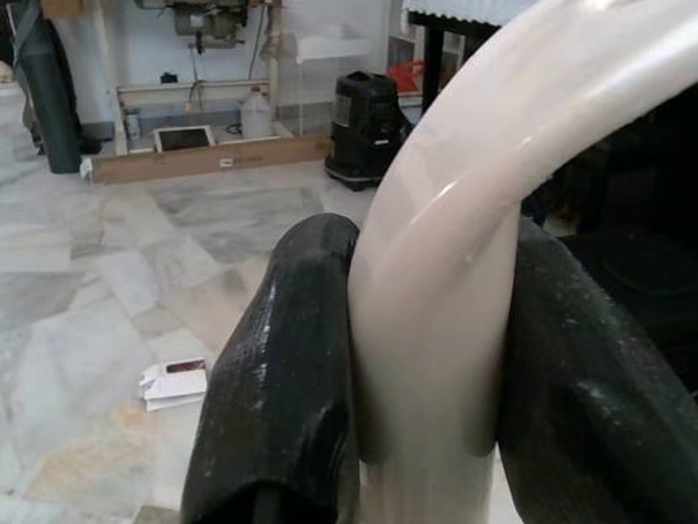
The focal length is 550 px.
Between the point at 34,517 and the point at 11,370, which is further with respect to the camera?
the point at 11,370

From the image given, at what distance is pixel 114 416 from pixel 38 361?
286 mm

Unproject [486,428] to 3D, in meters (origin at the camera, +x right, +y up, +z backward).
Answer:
(0.018, -0.022, -0.073)

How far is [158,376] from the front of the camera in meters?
1.196

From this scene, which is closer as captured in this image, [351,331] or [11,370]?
[351,331]

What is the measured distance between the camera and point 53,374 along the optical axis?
1.233 metres

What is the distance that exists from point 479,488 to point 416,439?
0.018m

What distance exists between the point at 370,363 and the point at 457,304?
0.013 meters

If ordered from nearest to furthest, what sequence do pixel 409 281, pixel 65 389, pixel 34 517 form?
pixel 409 281 < pixel 34 517 < pixel 65 389

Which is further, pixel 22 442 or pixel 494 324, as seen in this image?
pixel 22 442

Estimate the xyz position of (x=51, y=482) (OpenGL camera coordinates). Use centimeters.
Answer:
(-53.7, -39.9, -100.0)

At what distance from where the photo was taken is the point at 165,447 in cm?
107.0

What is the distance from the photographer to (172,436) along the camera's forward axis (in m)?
1.093

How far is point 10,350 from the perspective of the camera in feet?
4.264

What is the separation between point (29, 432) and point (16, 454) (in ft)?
0.168

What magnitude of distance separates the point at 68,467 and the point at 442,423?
1.153 m

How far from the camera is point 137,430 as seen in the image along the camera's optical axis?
43.47 inches

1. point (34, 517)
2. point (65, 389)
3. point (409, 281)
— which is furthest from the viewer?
point (65, 389)

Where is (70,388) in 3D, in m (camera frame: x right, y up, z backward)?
(-0.606, -0.274, -1.199)

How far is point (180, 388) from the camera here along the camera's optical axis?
1.166 metres

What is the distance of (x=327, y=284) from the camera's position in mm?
66

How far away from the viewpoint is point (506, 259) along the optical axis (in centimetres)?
6.1
